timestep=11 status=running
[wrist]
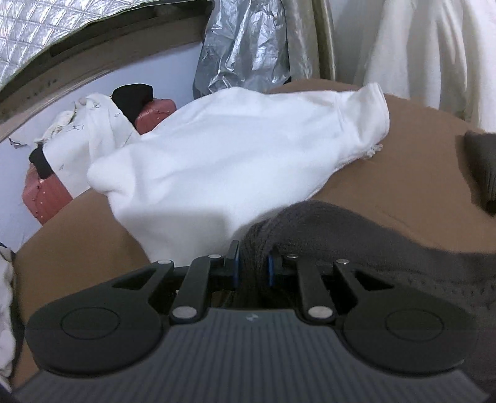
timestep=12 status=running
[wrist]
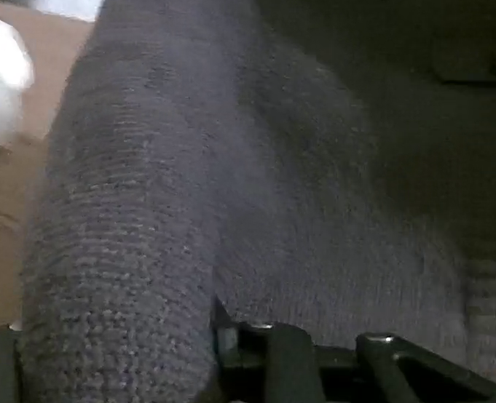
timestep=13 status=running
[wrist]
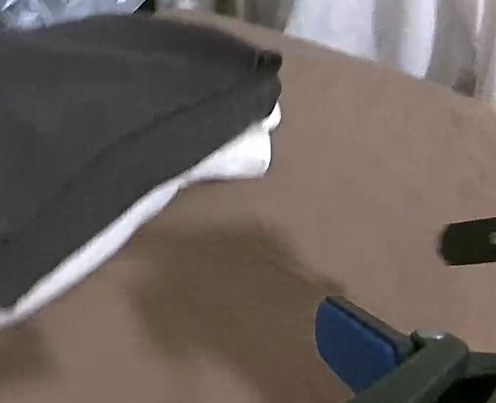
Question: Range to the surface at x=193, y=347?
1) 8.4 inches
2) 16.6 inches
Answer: 2

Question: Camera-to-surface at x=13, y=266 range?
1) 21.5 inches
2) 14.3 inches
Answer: 2

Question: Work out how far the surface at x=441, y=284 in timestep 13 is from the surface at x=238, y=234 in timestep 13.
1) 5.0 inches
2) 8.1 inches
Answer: 2

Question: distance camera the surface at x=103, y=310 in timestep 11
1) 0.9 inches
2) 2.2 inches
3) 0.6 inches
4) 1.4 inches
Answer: 2

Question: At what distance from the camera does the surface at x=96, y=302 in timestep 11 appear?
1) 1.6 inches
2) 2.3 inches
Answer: 2

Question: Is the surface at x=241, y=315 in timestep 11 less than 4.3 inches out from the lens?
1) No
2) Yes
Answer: 2

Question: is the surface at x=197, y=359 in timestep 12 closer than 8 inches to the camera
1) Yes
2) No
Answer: 1

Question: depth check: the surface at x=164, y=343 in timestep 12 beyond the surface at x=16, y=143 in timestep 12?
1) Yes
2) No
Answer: 2

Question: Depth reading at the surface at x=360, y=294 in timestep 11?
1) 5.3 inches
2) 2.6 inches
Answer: 2

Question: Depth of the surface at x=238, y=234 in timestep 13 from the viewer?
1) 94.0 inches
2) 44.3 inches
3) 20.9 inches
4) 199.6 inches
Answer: 3

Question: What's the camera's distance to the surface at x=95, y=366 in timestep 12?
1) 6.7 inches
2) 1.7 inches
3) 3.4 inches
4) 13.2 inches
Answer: 3

